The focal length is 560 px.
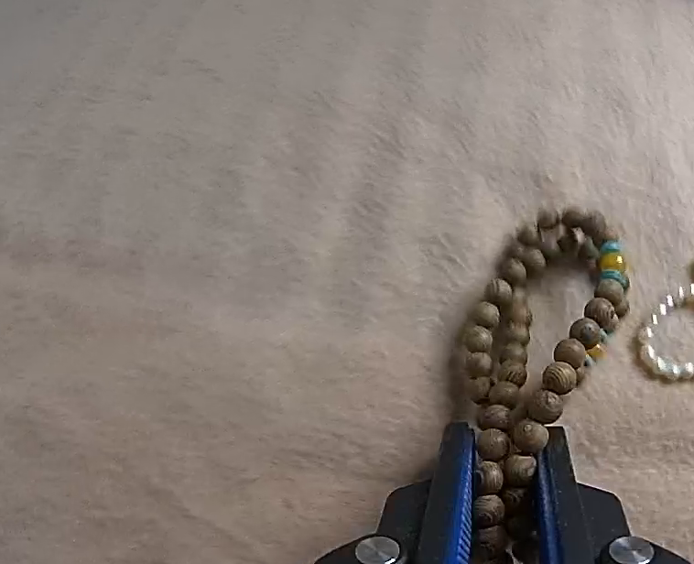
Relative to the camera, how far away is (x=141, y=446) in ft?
0.439

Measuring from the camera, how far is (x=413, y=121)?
16.1 cm

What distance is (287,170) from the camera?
15.8cm

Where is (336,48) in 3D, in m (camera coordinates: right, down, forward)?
(-0.007, -0.076, 0.175)

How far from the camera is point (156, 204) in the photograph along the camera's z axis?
6.25 inches

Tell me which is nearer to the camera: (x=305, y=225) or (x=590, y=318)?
(x=590, y=318)

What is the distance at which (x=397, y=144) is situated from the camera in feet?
0.521

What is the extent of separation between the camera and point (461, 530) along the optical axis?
0.082m

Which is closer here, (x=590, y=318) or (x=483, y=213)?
(x=590, y=318)

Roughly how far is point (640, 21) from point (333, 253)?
0.471 feet

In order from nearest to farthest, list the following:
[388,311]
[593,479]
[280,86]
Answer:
1. [593,479]
2. [388,311]
3. [280,86]

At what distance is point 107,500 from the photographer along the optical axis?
0.426ft

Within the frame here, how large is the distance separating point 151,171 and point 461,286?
0.324ft

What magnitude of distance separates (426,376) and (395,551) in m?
0.060

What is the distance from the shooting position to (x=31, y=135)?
6.90 inches

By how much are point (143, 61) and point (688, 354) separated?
198 mm

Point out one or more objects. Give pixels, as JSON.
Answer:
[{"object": "long brown wooden bead necklace", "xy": [544, 309]}]

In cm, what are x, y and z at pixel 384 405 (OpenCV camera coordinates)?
(0.8, 2.9, 13.2)
